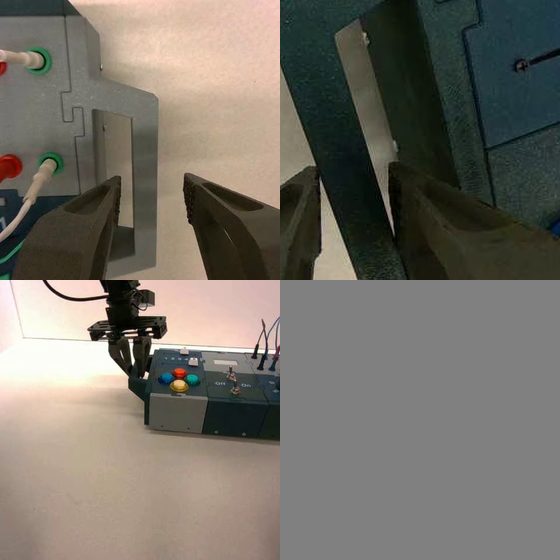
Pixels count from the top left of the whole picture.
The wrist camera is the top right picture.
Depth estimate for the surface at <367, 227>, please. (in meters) Looks like 0.128 m.
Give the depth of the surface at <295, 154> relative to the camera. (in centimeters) Looks like 21.0 cm.
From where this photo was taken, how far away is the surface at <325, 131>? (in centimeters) 11.2 cm.
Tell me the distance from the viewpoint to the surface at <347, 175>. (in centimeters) Estimated at 11.9 cm.
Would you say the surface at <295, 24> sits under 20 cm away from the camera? yep
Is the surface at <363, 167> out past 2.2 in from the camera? yep
